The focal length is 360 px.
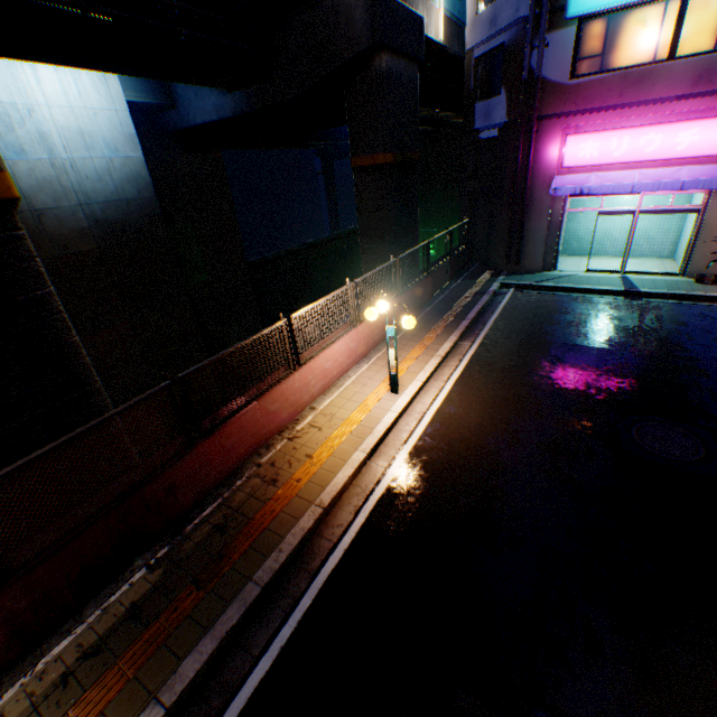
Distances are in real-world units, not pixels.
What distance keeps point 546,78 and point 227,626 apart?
17669 millimetres

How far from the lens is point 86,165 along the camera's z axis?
13.0 metres

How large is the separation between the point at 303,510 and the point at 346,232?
28.5 meters

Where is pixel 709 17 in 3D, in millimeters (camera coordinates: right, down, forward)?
(10524, -10222, 10742)

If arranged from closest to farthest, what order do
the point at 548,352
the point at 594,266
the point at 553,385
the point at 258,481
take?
1. the point at 258,481
2. the point at 553,385
3. the point at 548,352
4. the point at 594,266

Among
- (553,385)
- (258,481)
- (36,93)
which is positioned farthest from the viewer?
(36,93)

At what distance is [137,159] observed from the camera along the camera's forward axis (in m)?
14.4

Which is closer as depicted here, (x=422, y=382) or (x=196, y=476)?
(x=196, y=476)

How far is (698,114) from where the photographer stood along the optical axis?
11641 mm

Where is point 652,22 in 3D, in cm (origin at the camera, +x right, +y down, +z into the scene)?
(931, -1062, 1135)

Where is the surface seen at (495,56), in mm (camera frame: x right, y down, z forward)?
(5632, -12389, 14711)

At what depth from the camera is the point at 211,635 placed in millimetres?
4242

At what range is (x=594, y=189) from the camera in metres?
13.0

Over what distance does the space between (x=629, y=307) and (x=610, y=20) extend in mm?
9435

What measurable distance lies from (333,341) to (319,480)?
3455mm

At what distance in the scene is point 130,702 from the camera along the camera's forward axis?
3.76 metres

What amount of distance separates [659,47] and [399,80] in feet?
27.2

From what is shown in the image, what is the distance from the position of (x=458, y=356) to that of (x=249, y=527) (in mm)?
6934

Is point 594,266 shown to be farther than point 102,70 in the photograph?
Yes

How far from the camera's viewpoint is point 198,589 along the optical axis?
4.73 metres

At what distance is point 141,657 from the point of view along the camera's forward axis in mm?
4113

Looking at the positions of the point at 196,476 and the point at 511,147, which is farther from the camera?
the point at 511,147

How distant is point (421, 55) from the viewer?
1309cm
